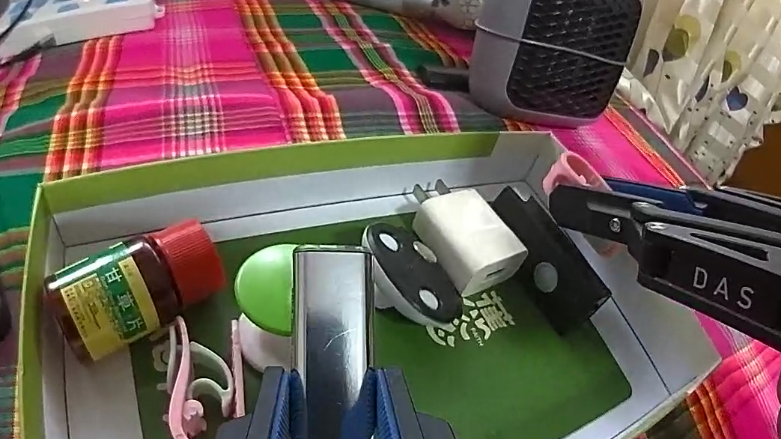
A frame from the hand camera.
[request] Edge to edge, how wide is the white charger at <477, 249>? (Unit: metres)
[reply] Approximately 0.046 m
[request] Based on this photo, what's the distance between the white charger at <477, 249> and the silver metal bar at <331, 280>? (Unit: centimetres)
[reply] Approximately 8.1 cm
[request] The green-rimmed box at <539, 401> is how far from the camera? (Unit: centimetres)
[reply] Approximately 15.4 cm
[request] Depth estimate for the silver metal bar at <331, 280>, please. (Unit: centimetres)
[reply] Approximately 11.3 cm
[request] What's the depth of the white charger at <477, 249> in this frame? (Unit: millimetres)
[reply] Approximately 170 mm
